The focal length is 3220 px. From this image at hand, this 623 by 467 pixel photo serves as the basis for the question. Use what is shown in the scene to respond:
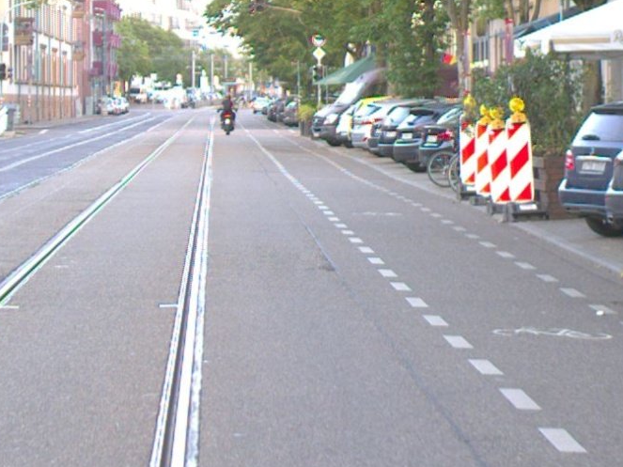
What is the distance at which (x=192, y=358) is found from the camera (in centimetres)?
1862

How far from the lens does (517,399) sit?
650 inches

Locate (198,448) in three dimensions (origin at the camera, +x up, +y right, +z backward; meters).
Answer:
(-0.93, -0.49, -14.06)

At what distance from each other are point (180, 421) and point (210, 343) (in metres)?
5.22

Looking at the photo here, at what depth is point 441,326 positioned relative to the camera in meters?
21.6

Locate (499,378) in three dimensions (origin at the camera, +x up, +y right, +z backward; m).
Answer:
(-0.79, 1.04, -17.93)

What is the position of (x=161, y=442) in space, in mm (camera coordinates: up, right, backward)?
(-901, -654, -14032)

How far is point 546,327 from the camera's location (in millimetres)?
21845

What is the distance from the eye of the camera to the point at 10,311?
2271 cm

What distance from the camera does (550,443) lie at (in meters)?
14.5

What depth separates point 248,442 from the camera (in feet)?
46.1

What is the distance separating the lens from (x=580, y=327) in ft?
72.6

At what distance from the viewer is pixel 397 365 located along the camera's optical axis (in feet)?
60.4
